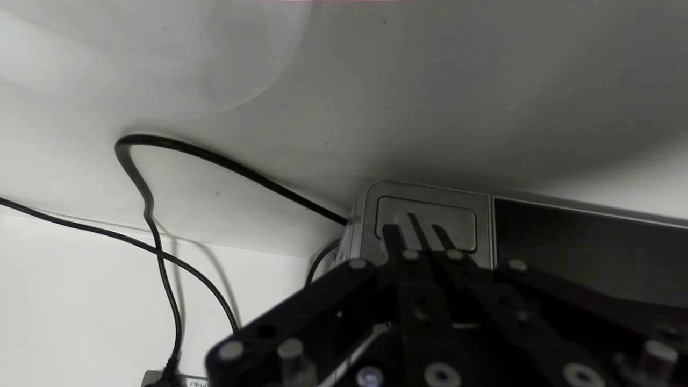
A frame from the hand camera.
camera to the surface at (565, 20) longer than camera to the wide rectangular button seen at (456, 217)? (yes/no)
No
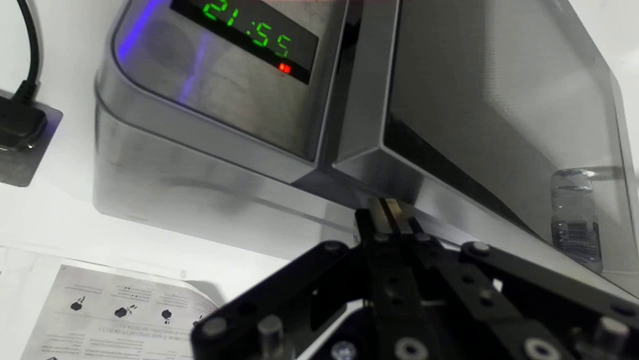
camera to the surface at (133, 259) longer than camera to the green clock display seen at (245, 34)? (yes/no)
Yes
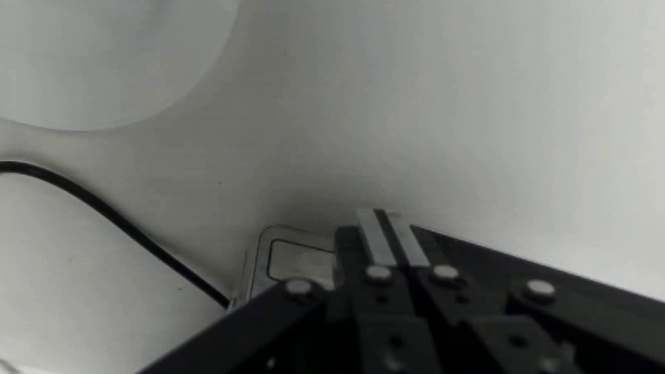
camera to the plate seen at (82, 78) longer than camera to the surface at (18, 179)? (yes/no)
No
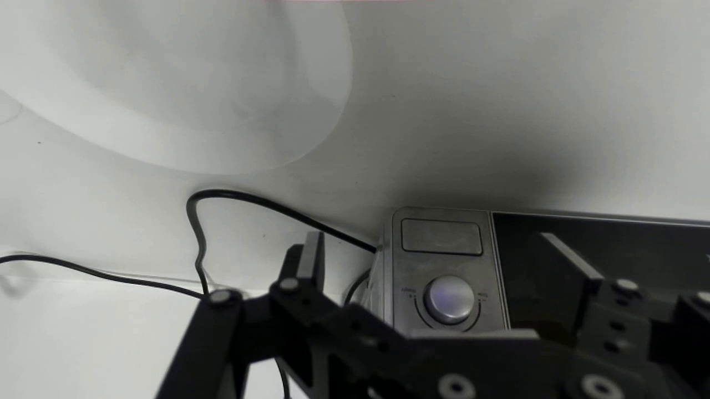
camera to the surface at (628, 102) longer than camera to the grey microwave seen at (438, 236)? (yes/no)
No
